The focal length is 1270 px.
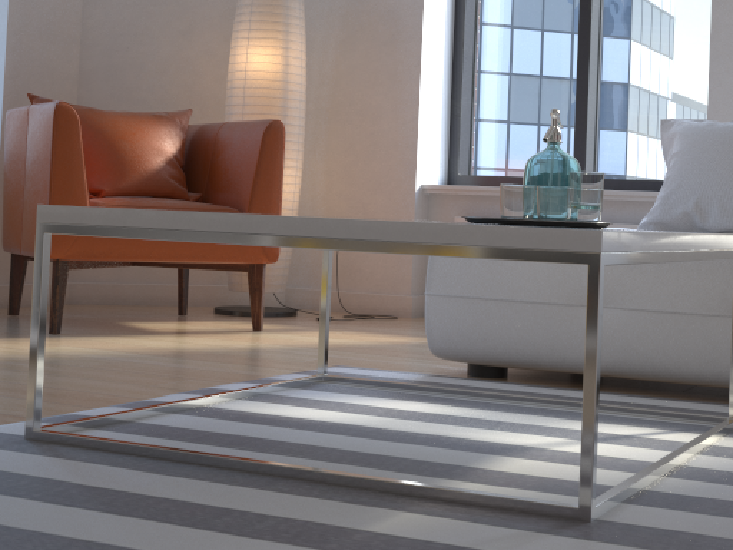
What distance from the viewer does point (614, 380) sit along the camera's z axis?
3728 millimetres

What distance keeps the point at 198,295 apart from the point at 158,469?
372 centimetres

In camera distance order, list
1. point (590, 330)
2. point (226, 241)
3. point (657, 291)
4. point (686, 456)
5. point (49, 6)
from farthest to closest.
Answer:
point (49, 6) > point (657, 291) > point (686, 456) > point (226, 241) > point (590, 330)

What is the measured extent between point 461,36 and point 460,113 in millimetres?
368

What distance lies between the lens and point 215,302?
5.90 meters

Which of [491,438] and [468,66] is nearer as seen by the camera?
[491,438]

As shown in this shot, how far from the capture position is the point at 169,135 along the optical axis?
4.96 metres

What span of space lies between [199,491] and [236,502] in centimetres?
9

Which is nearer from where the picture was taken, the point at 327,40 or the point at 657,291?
the point at 657,291

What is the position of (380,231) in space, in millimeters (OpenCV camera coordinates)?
(22, -71, 2060)

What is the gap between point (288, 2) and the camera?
5423 millimetres

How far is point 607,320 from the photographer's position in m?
3.39

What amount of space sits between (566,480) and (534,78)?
3.93 m

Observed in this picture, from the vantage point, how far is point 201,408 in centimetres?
283

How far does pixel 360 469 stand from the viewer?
88.2 inches

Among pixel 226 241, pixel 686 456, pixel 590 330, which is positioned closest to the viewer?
pixel 590 330

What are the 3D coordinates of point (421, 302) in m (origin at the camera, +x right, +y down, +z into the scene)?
(0.25, 0.12, 5.77)

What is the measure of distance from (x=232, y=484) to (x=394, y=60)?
3878mm

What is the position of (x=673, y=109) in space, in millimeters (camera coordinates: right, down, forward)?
(1376, -739, 5591)

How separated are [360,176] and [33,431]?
3539 mm

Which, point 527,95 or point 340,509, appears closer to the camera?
point 340,509

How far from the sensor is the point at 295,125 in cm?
546

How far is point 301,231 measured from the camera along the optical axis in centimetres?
213
